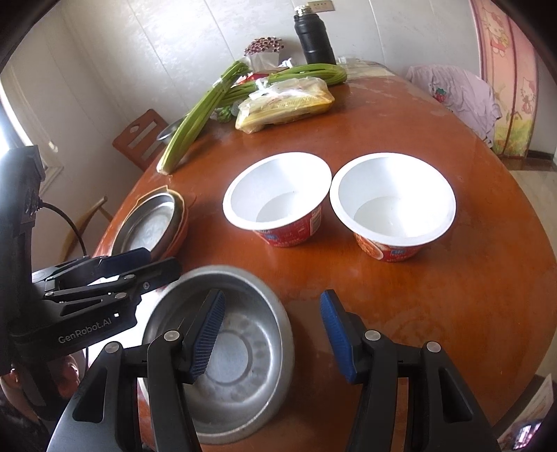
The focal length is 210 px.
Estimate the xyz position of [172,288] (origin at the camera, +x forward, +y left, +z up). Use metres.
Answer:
(0.177, 0.094, -0.046)

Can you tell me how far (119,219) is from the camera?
0.434 meters

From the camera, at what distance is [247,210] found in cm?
23.0

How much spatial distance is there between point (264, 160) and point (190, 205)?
162 millimetres

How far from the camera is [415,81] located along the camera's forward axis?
0.697 m

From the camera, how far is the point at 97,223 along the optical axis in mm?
872

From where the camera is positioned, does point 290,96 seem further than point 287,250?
Yes

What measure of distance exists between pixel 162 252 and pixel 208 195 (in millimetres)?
132

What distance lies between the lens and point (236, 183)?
0.731 ft

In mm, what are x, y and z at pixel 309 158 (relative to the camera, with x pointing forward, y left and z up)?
(209, -35, 82)

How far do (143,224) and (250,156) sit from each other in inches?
8.54

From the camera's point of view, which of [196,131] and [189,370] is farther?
[196,131]

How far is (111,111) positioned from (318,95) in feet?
4.650

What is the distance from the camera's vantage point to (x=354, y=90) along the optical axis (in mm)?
437

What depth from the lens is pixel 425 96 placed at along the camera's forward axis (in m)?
0.343

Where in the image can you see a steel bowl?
[244, 355]

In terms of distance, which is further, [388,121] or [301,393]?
[388,121]

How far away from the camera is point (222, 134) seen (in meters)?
0.485
